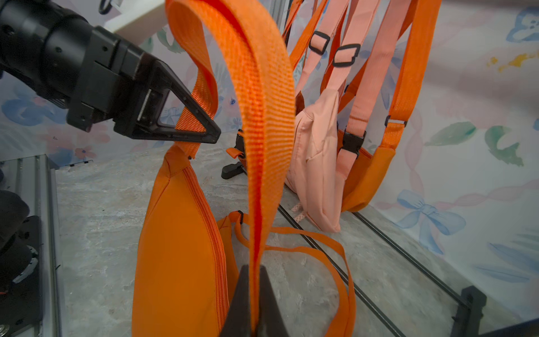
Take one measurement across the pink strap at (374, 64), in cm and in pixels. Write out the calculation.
Physical span ≈ 3.7 cm
Edges: (368, 62), (387, 69)
Span in the image = √((387 - 368)² + (69 - 62)²) = 20 px
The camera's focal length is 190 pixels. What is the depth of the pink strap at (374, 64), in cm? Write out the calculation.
Distance from the camera = focal length × physical span / span in the image = 190 × 3.7 / 20 = 35.1 cm
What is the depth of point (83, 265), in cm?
33.1
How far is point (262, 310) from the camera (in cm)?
6.5
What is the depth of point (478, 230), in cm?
44.9
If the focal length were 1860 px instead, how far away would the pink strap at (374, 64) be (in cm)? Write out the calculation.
Distance from the camera = focal length × physical span / span in the image = 1860 × 3.7 / 20 = 344.1 cm
